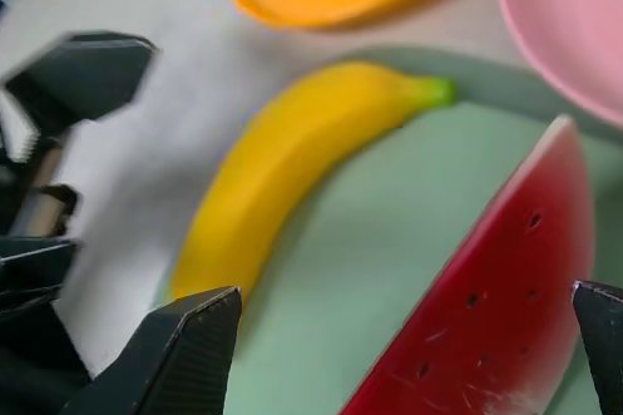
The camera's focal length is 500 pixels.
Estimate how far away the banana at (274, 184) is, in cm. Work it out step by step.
Physical span ≈ 13.2 cm
Endpoints: (171, 285), (392, 71)
Apparent span = √((392 - 171)² + (285 - 71)²) = 308 px
Distance from the camera = focal length · physical span / apparent span = 500 · 13.2 / 308 = 21.4 cm
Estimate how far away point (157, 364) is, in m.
0.065
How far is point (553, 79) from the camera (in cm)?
15.5
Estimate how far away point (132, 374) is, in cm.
6.4
